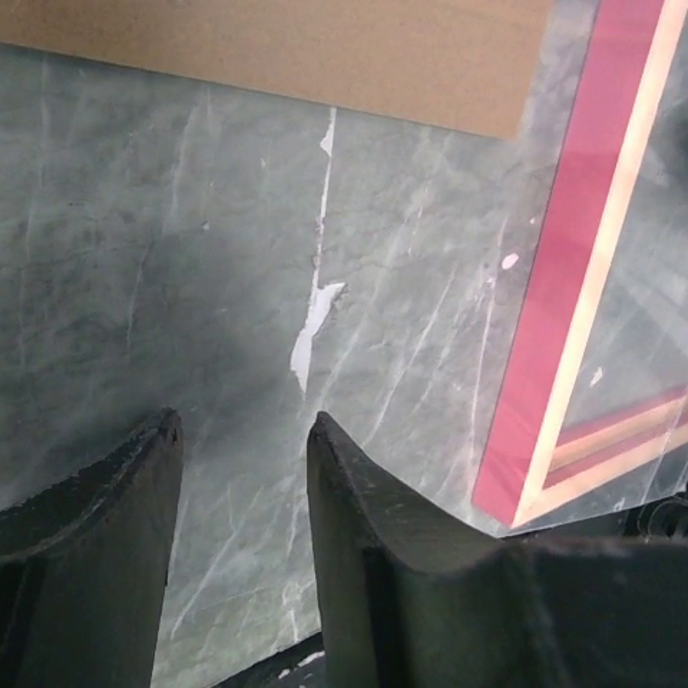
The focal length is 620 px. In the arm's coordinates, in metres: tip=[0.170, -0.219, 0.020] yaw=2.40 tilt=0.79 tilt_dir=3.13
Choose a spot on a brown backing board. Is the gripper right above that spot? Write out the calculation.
Brown backing board: at (423, 60)
Going straight down, the gripper lands at: (215, 401)
Gap right in the image ≈ 0.057 m
Gap up in the image ≈ 0.080 m
Image right, in the arm's axes = (cos(yaw), sin(yaw)) = (cos(2.40), sin(2.40)) = (-0.737, 0.675)
Image up, in the arm's axes = (-sin(yaw), cos(yaw)) = (-0.675, -0.737)
Move = gap right × image right + gap up × image up = 0.057 × (-0.737, 0.675) + 0.080 × (-0.675, -0.737) = (-0.096, -0.020) m
Goal = tip + move = (0.170, -0.219) + (-0.096, -0.020) = (0.074, -0.239) m
Distance to move = √((-0.096)² + (-0.020)²) = 0.098 m
Lined up (within 0.02 m)? 0.098 ≥ 0.02, so no
